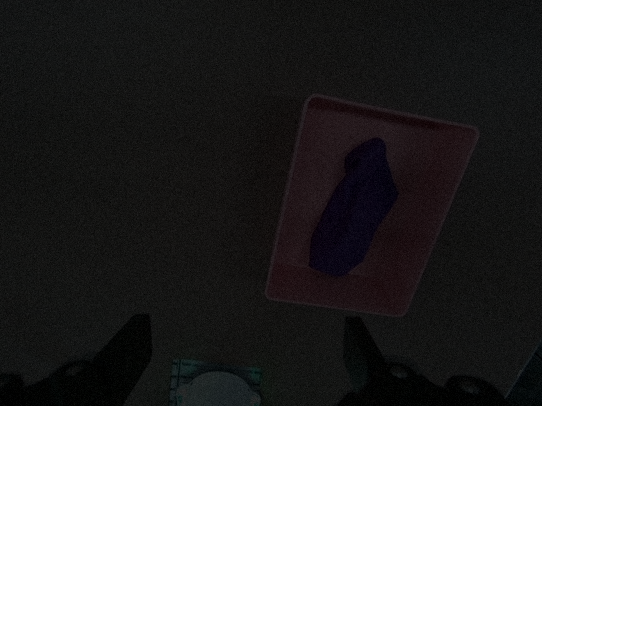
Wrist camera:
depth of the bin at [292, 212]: 58.1 cm
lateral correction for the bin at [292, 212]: 4.9 cm to the right
